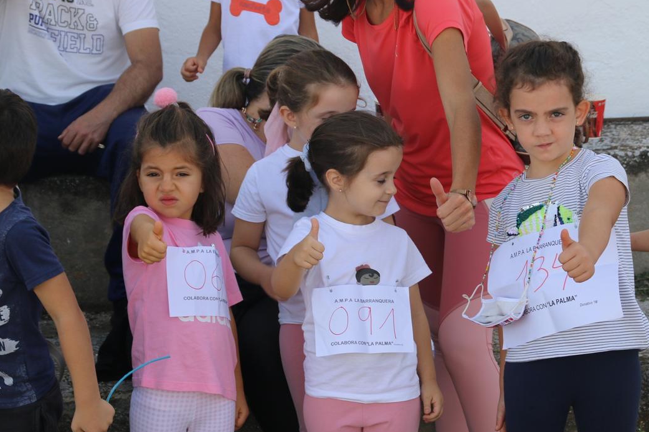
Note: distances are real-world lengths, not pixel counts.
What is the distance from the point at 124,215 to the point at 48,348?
1.51 ft

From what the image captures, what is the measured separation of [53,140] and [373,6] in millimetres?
1516

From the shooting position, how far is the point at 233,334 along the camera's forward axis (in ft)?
9.23

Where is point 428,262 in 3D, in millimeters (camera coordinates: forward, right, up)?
(3062, 351, -159)

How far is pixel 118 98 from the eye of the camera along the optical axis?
374 cm

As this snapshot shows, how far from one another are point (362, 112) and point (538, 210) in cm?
64

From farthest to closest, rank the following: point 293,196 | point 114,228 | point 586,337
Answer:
point 114,228, point 293,196, point 586,337

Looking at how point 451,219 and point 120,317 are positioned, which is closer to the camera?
point 451,219

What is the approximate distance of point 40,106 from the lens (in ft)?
12.4

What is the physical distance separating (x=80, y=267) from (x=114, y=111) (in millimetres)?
708

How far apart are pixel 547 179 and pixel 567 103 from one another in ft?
0.70

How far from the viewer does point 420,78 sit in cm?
282

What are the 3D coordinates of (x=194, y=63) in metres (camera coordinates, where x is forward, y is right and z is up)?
(3.89, -0.55, 0.65)

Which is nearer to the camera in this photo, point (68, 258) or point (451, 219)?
point (451, 219)

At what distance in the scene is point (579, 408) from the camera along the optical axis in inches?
92.2

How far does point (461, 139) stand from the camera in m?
2.59

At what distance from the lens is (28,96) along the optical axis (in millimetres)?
3862

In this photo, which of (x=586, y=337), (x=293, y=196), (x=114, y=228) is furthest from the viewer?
(x=114, y=228)

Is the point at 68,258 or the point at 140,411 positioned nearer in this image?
the point at 140,411

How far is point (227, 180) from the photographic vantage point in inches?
129

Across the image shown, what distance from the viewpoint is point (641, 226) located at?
4.18 metres

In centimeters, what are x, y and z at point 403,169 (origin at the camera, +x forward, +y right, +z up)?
(303, 26, 16)

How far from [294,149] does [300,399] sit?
2.64 feet
